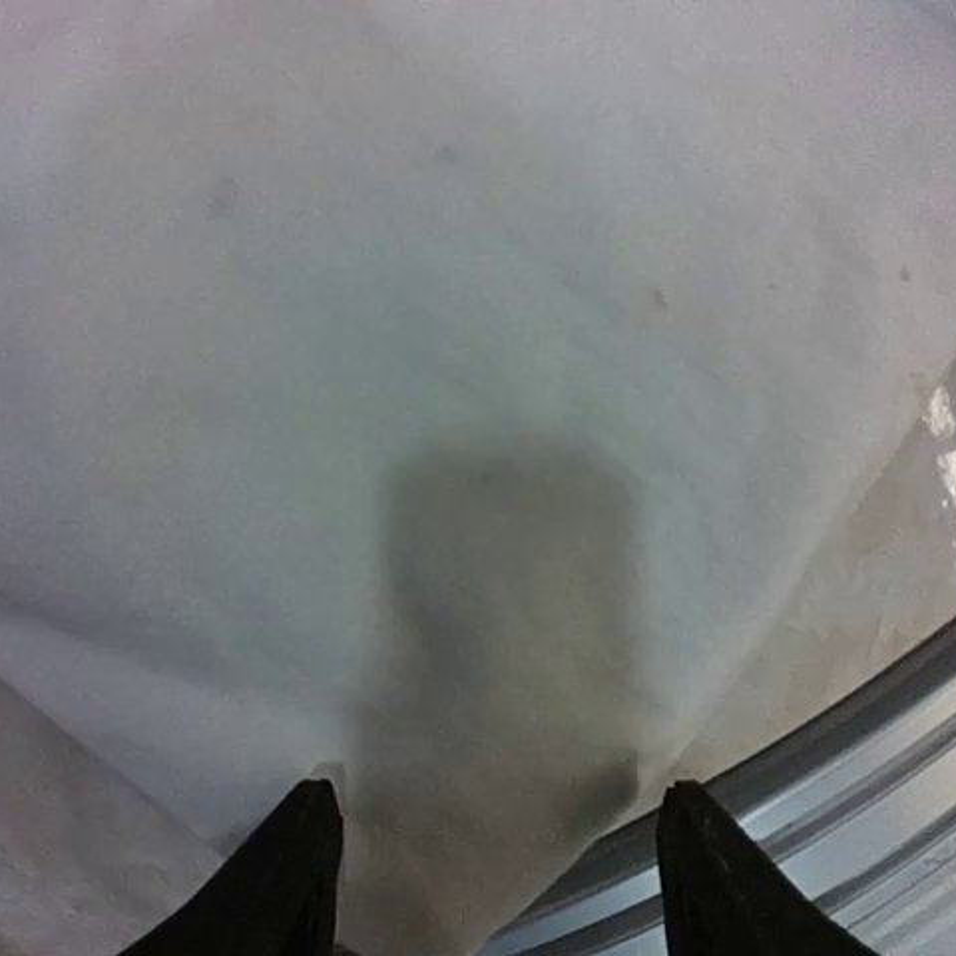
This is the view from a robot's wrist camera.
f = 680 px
Query: Robot, how far are your fingertips from the white garment near (385, 387)?
Result: 72 millimeters.
